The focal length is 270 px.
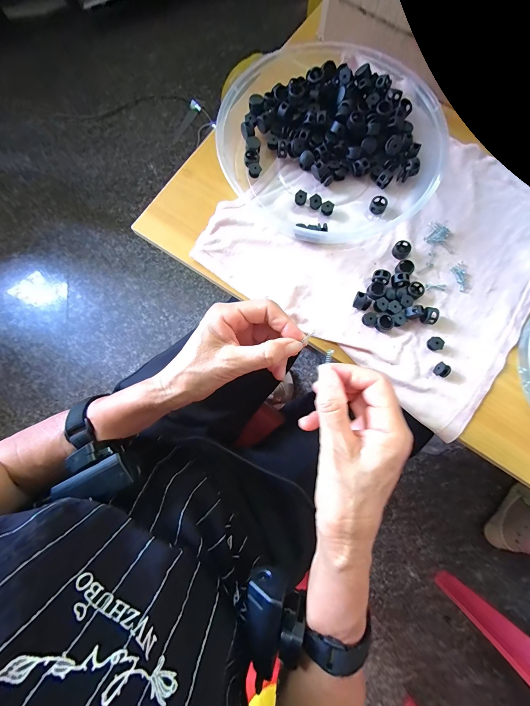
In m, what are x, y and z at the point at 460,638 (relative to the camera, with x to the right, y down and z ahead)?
(0.499, 0.729, 0.701)

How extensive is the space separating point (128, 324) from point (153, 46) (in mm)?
1074

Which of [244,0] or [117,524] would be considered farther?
[244,0]

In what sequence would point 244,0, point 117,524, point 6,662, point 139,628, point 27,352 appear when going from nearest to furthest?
point 6,662 → point 139,628 → point 117,524 → point 27,352 → point 244,0

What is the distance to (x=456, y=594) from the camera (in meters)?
0.668

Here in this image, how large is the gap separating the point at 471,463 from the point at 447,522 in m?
0.172

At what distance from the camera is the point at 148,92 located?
961mm

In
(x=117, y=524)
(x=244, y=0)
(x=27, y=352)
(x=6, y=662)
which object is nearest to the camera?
(x=6, y=662)

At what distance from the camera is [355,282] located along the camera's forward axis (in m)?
0.293

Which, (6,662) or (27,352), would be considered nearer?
(6,662)

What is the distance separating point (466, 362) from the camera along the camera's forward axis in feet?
0.904

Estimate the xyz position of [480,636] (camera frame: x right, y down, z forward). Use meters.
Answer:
(0.547, 0.720, 0.696)

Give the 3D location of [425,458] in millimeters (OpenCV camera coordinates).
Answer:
(459, 301, 786)

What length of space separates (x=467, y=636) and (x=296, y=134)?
3.773ft

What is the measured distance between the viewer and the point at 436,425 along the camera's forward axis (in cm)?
26.5

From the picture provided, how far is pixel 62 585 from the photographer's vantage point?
0.165 metres

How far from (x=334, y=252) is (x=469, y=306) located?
0.151 metres

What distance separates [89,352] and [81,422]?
0.650 meters

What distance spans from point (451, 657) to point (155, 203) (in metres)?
1.181

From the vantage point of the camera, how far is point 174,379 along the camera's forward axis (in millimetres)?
229

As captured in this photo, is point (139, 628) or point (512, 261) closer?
point (139, 628)

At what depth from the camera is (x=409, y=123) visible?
12.20 inches

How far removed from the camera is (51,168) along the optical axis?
3.172 feet
